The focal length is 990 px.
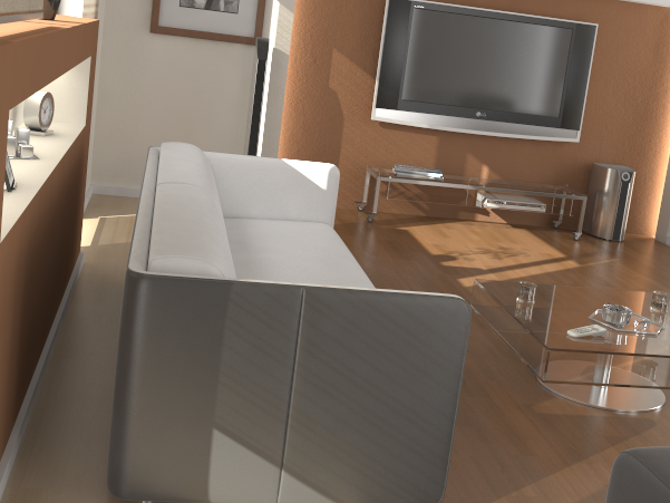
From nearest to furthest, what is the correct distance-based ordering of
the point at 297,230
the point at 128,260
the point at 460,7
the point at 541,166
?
the point at 128,260 → the point at 297,230 → the point at 460,7 → the point at 541,166

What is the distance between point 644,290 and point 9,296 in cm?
422

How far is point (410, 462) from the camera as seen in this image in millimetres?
2728

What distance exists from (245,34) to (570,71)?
2.40 metres

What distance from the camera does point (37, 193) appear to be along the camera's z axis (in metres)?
2.95

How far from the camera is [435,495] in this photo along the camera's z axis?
2.77m

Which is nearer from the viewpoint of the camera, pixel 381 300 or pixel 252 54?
pixel 381 300

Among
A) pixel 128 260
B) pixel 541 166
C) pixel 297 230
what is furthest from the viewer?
pixel 541 166

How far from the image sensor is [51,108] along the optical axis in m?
4.09

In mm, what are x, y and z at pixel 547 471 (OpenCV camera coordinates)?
(689, 708, 3229)

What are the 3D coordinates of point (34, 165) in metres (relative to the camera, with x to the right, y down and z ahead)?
(-1.01, -0.29, 3.36)

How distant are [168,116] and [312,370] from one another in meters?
4.32

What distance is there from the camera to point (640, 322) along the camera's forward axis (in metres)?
3.92

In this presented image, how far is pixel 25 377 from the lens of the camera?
10.2ft

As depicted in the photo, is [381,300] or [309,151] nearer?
[381,300]

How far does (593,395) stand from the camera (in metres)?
3.95

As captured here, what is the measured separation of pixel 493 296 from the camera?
4.11 m

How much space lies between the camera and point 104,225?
5794 millimetres

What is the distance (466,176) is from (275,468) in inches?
188

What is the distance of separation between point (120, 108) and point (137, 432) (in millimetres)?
4317

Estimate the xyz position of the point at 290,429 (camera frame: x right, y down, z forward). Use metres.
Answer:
(-0.12, 0.47, 2.65)

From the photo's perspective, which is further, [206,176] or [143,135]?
[143,135]

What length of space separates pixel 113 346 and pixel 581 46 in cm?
458
